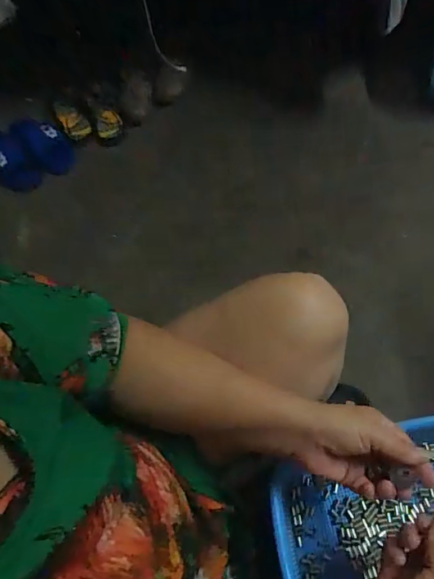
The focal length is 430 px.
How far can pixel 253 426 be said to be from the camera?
1.205ft

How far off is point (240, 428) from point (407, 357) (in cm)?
62.9

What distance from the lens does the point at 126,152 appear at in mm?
1342

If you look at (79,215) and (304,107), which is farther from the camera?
(79,215)

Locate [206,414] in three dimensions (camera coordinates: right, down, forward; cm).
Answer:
(-0.8, 11.5, 38.0)

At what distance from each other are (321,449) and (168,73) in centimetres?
113.0

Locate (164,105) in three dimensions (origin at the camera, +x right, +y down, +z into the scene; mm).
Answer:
(-127, -485, 1281)

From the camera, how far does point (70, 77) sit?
123.0cm

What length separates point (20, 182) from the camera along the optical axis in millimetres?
1341

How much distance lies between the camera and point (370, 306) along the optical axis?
911 mm

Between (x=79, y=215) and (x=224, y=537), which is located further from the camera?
(x=79, y=215)

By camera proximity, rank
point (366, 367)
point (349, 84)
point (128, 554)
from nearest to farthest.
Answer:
point (128, 554) → point (366, 367) → point (349, 84)

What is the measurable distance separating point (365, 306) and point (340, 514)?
0.537m

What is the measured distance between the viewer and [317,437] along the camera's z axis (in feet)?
1.162

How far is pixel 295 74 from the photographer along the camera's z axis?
1.195 m

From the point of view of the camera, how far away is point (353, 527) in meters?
0.457

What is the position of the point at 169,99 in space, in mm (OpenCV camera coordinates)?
(-113, -496, 1269)

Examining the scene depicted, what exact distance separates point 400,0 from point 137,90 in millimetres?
673

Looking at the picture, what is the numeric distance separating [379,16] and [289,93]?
0.998 ft

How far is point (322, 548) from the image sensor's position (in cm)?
45.2

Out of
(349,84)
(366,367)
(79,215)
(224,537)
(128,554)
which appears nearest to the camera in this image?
(128,554)

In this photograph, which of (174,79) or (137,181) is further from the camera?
(137,181)

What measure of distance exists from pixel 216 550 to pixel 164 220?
1088mm
